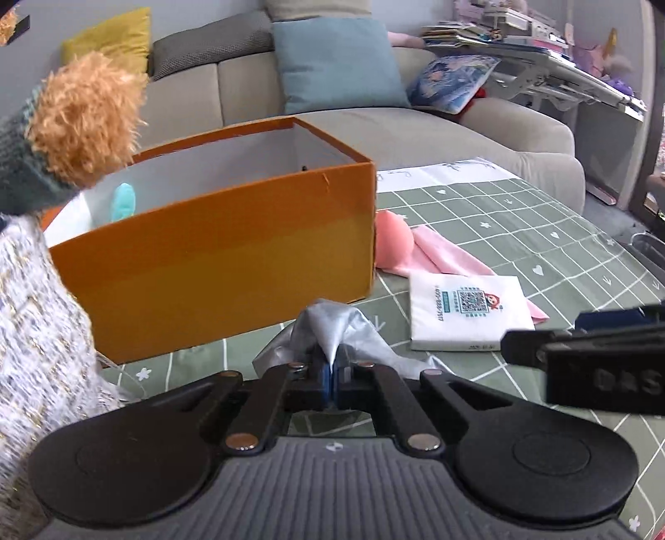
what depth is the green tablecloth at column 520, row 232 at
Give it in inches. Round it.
13

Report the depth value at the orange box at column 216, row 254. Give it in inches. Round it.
7

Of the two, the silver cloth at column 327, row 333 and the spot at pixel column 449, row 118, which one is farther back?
spot at pixel column 449, row 118

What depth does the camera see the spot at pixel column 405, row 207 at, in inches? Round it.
15

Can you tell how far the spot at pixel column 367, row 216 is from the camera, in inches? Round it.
8

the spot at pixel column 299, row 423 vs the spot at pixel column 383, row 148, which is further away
spot at pixel column 383, row 148

